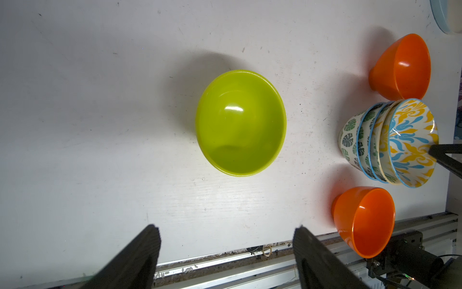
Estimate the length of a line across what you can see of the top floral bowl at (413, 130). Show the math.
Physical span: about 12.3 cm
Edge pixels: (409, 186), (416, 99)
Apparent span = sqrt((416 - 409)^2 + (186 - 99)^2) = 87 px
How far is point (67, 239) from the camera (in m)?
0.182
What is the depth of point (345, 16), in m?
0.297
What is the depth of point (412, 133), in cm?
26.5
